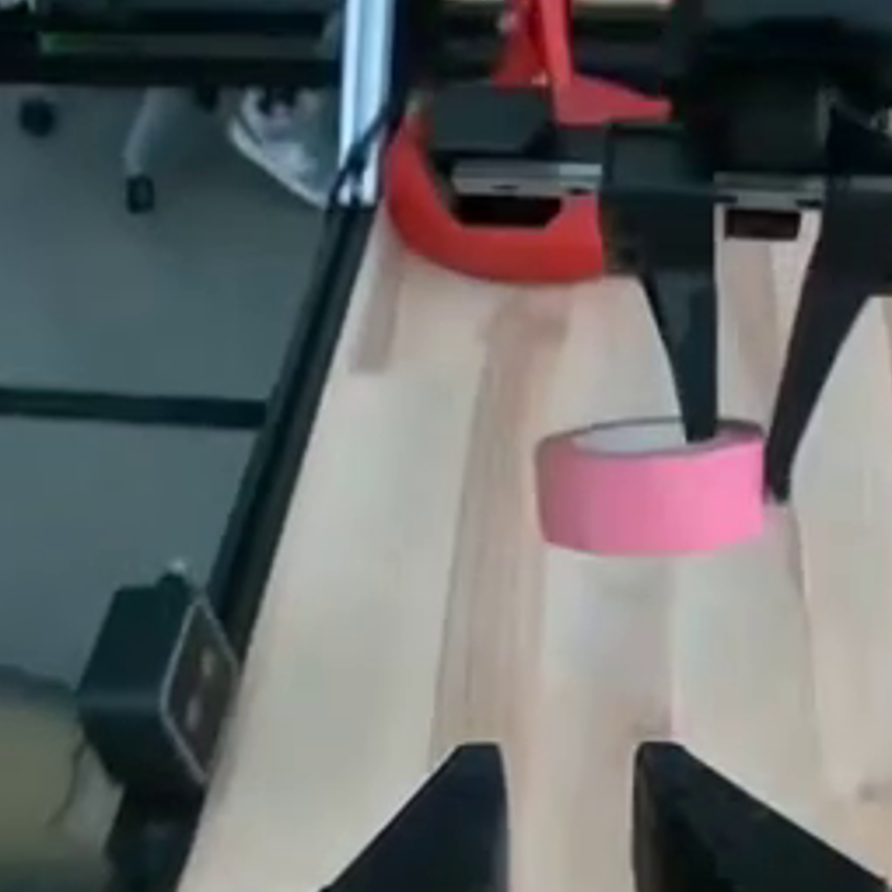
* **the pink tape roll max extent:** 5.5 cm
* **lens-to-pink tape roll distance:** 27.3 cm
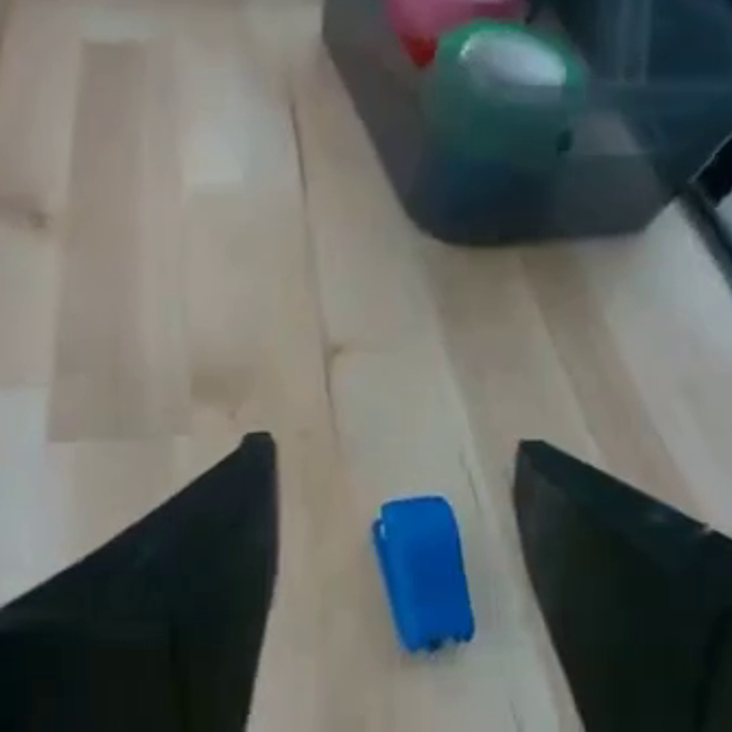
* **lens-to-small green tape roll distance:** 25.8 cm
